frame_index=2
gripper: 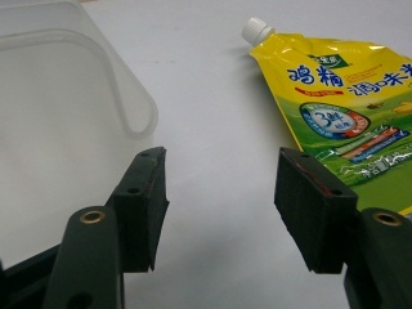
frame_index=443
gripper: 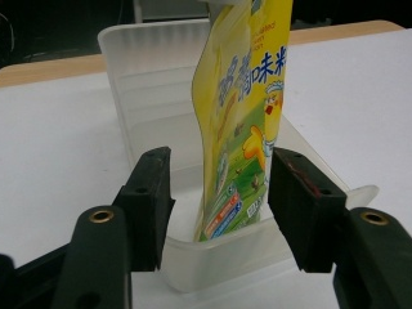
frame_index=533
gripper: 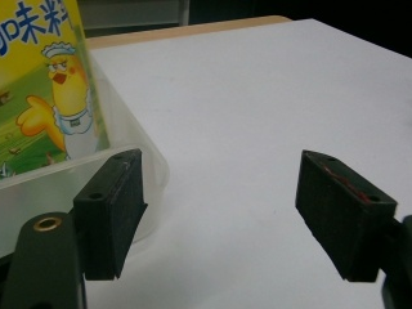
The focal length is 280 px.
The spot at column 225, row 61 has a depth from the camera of 413 mm.
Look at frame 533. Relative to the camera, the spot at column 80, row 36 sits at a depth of 167 mm.
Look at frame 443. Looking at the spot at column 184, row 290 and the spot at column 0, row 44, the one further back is the spot at column 0, row 44.
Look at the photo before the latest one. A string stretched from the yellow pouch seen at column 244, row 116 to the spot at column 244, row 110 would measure 4 mm.
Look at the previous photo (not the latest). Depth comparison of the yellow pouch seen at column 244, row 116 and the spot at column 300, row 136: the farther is the spot at column 300, row 136.
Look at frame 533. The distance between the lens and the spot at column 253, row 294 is 172 mm.
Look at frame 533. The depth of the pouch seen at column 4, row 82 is 136 mm.
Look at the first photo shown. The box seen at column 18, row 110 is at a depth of 185 mm.
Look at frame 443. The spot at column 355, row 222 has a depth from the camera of 68 mm.
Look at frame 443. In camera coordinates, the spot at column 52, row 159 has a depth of 264 mm.
